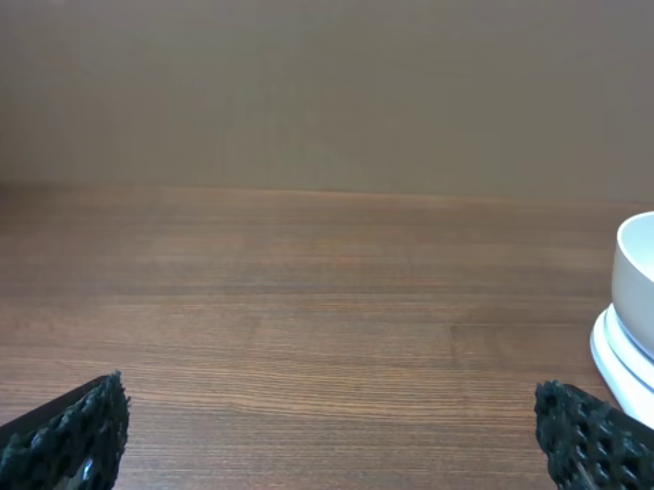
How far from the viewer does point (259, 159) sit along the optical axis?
23.70 inches

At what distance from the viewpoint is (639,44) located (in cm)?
49.8

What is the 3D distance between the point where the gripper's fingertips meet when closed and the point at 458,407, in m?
0.23

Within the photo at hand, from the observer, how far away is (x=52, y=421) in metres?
0.07

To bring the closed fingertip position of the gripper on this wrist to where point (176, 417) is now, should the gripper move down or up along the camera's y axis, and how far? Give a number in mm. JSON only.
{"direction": "down", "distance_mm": 79}

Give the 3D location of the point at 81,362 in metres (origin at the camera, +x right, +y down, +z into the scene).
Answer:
(-0.182, 0.088, 0.333)

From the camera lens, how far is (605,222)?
0.55m

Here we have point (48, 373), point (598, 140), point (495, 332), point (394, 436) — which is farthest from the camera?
point (598, 140)

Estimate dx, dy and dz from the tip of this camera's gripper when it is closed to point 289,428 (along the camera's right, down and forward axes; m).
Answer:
(-0.027, 0.084, 0.189)

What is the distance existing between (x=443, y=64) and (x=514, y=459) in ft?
1.43

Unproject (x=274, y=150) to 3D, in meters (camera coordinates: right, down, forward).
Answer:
(-0.069, -0.126, 0.594)

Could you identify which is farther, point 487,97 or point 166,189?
point 166,189

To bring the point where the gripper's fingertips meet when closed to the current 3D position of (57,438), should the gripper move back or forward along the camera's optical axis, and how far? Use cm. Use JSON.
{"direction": "back", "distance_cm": 2.0}

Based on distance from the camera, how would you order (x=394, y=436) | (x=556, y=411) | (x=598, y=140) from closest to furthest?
(x=556, y=411)
(x=394, y=436)
(x=598, y=140)

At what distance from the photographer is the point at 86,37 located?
537 mm

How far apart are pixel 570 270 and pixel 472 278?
0.11 meters

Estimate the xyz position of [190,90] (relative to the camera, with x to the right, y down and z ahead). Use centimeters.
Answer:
(-17.1, -19.4, 56.1)

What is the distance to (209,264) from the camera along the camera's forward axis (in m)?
0.45

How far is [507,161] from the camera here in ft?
1.90

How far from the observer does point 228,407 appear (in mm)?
298

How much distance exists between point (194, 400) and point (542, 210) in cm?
48.5

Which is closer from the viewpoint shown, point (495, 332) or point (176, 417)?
point (176, 417)

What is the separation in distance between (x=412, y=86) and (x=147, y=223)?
0.36 metres

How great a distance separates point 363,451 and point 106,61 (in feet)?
1.76

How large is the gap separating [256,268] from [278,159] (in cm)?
20.8

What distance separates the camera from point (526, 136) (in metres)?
0.56

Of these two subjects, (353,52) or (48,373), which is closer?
(48,373)
